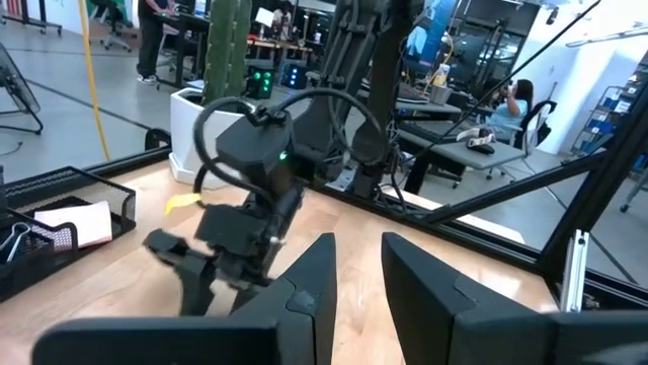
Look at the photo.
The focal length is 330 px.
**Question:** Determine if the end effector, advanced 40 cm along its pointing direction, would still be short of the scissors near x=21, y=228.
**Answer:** No.

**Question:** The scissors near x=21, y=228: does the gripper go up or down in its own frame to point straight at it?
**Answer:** Down.

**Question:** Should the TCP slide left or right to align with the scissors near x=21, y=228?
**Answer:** Left.

